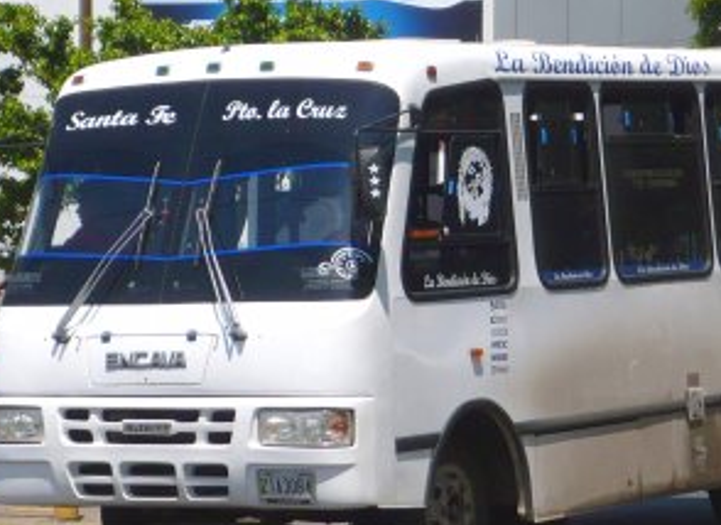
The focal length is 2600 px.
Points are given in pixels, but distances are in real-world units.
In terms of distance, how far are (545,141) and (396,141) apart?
61.1 inches

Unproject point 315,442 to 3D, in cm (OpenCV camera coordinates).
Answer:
(-23, 90, 1306)

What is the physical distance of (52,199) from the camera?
1423 cm

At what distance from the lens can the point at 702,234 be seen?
16139 millimetres

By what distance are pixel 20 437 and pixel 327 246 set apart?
6.55 feet

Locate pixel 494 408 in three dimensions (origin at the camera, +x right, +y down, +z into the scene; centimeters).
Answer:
(73, 79, 1411)

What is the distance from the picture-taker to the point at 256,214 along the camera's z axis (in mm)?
13566

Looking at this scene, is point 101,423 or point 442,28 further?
point 442,28

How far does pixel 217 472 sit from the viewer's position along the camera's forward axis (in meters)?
13.2

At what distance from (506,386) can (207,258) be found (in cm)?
187

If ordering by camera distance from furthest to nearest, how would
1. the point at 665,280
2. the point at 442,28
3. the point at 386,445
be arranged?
the point at 442,28, the point at 665,280, the point at 386,445

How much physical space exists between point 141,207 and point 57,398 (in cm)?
110

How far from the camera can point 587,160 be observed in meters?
15.2

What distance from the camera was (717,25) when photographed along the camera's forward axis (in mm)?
62272

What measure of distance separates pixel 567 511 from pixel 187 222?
2753mm

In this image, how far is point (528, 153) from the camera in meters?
14.6

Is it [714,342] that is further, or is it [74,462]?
[714,342]

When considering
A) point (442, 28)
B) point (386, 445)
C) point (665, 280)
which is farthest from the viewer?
point (442, 28)

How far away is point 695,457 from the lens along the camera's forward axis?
52.1 feet

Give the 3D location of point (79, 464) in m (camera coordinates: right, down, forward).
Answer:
(-1.46, 1.05, 13.63)

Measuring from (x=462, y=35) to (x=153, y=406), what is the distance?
52705mm

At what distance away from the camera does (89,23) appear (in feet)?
91.8

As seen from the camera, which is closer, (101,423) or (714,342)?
(101,423)
